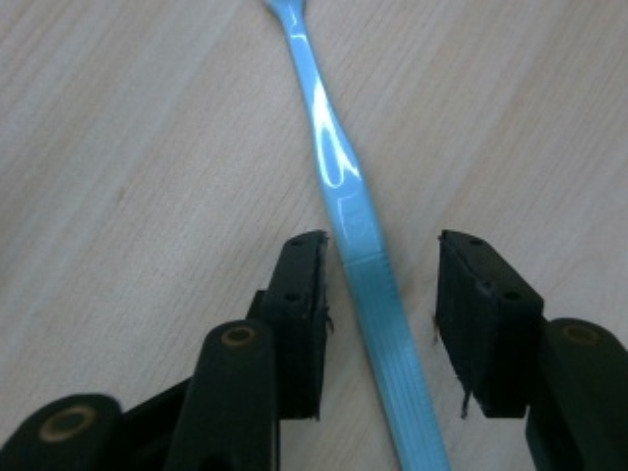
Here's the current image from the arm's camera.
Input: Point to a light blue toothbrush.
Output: column 366, row 258
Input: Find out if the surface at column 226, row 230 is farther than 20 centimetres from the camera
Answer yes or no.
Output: no
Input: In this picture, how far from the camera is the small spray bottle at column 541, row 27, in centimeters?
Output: I can't find the small spray bottle in this picture.
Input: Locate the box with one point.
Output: The camera can't see the box from here.
